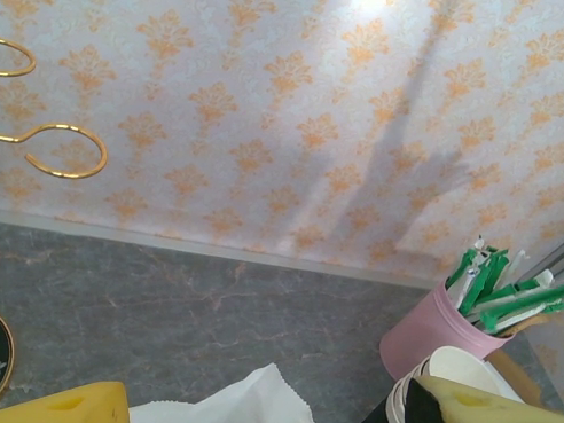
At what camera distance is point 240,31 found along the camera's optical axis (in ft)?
1.605

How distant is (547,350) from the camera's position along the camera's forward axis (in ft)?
2.833

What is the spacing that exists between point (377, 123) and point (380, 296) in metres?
0.303

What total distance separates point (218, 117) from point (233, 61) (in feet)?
0.243

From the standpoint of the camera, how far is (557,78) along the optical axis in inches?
23.31

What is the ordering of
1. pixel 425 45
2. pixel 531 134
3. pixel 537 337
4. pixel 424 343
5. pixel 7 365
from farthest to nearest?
pixel 537 337, pixel 531 134, pixel 424 343, pixel 425 45, pixel 7 365

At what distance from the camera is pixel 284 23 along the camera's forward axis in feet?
1.611

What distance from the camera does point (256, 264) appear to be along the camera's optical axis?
0.696m

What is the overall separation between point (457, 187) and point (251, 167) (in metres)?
0.324

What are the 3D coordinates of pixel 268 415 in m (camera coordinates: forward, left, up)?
(0.274, 0.008, -0.127)

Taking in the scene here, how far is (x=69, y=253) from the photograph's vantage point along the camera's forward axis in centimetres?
57.3

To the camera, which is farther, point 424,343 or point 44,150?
point 424,343

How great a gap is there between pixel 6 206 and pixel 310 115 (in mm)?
427

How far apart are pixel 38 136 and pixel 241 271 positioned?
326mm

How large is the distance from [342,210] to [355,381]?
0.252 meters

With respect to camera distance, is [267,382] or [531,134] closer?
[267,382]

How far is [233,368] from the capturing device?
55.2 centimetres

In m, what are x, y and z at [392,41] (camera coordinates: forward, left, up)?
(0.525, -0.124, 0.191)

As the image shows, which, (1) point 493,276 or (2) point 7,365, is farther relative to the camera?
(1) point 493,276

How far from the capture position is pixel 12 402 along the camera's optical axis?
0.426m

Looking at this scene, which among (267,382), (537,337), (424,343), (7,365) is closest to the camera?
(267,382)

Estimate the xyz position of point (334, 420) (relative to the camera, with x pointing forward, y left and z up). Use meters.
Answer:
(0.557, -0.066, -0.263)

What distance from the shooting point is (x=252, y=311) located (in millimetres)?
628
